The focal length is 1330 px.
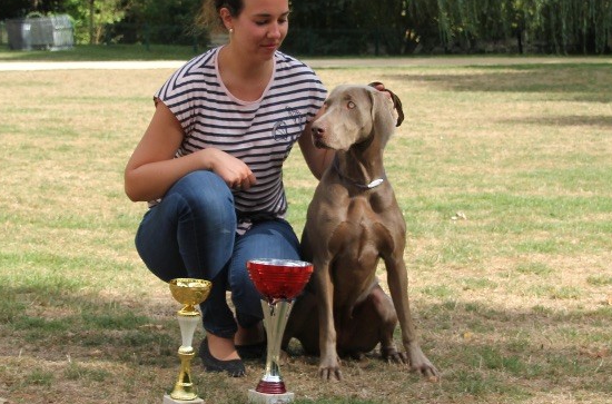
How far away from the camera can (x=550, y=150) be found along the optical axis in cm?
1335

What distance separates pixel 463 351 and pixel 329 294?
81 cm

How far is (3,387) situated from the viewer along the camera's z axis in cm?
469

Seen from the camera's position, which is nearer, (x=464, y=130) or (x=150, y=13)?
(x=464, y=130)

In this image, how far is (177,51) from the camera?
4341 centimetres

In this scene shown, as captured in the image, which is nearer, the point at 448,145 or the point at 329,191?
the point at 329,191

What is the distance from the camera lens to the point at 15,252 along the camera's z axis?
7.65 meters

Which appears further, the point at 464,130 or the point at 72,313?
the point at 464,130

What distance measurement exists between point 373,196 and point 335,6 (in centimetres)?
3633

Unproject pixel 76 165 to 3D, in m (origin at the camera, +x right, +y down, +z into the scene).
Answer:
(-2.07, -0.33, 11.97)

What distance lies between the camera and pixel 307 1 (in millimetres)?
40954

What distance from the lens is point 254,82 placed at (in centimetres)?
492

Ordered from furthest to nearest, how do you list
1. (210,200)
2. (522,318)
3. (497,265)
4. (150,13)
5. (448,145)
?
(150,13)
(448,145)
(497,265)
(522,318)
(210,200)

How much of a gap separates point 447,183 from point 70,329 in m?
5.73

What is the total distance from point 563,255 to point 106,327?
3024 mm

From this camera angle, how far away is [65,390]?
4.66 meters

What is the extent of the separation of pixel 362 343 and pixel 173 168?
101cm

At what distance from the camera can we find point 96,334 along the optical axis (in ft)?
18.4

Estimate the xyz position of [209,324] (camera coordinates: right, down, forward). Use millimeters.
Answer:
(-358, 455, 4972)

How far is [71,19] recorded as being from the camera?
50351mm

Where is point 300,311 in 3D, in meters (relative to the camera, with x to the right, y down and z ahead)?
(-0.02, 0.41, 5.01)

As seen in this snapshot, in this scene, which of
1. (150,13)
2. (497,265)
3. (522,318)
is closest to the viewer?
(522,318)

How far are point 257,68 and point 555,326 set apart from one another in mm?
1903
